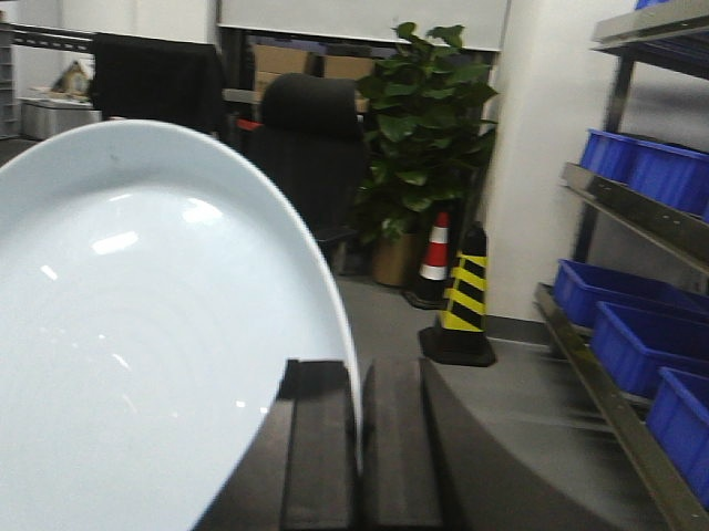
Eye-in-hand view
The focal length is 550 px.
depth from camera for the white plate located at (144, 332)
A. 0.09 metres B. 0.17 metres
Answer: B. 0.17 metres
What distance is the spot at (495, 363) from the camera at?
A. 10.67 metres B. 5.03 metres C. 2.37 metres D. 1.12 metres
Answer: C. 2.37 metres
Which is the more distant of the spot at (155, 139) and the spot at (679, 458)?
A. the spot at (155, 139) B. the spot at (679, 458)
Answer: B. the spot at (679, 458)
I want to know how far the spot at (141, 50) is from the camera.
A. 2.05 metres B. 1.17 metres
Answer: A. 2.05 metres
